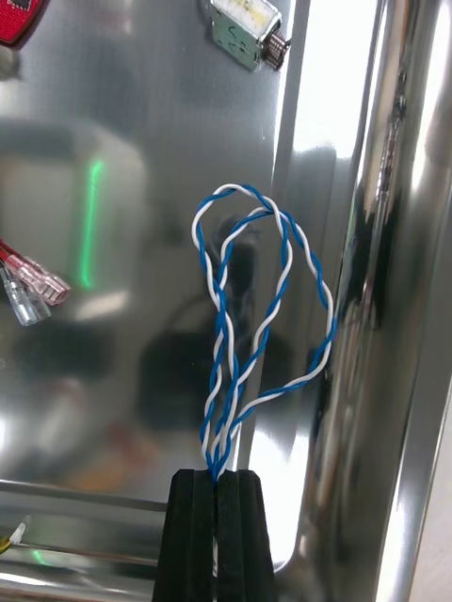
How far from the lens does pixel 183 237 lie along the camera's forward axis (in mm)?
135

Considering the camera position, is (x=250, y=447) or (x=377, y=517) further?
(x=250, y=447)

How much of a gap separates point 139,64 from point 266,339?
107 mm

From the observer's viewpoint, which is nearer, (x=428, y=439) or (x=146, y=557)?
(x=428, y=439)

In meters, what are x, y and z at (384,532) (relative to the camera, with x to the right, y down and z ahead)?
(0.053, 0.074, 0.116)

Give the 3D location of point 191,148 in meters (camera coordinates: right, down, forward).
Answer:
(-0.009, -0.054, 0.131)

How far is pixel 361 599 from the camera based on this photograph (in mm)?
124

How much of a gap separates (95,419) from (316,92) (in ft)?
0.48

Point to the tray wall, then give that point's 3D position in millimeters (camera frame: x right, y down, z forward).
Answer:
(378,282), at (55, -6, 128)

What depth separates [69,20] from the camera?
12.7 cm

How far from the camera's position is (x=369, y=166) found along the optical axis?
0.425 ft

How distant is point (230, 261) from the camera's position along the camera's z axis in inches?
5.37

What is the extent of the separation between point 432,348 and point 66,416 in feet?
0.43

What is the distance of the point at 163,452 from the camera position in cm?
14.6

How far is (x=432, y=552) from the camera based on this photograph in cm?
14.9

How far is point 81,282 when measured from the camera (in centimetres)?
13.8

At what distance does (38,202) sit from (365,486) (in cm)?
15.3

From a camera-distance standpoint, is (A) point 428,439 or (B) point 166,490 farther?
(B) point 166,490
